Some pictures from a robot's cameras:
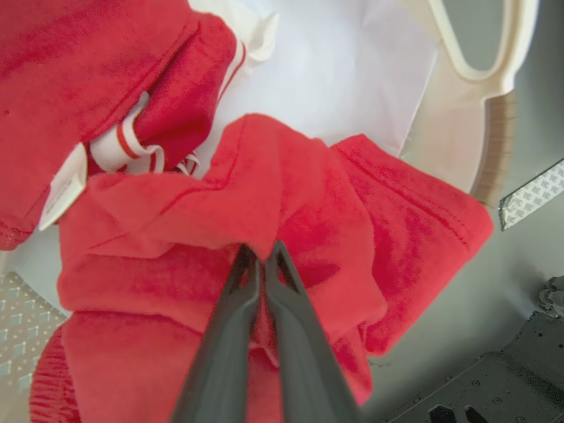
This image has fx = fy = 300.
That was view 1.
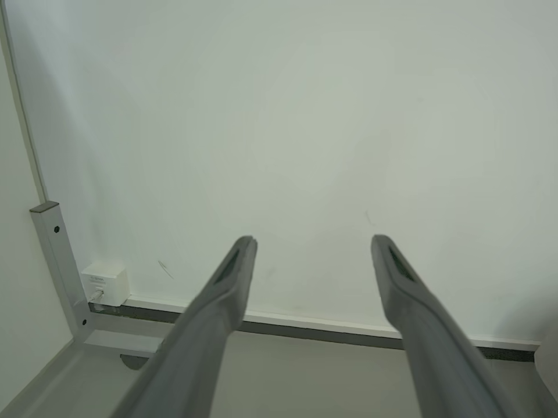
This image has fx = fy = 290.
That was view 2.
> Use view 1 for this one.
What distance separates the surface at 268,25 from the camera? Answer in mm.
176 mm
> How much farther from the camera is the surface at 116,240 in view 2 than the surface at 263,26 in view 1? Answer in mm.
526 mm
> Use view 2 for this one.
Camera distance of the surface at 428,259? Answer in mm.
606 mm
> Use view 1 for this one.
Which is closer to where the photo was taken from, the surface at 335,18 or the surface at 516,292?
The surface at 335,18
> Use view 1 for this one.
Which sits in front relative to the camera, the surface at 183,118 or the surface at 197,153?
The surface at 183,118
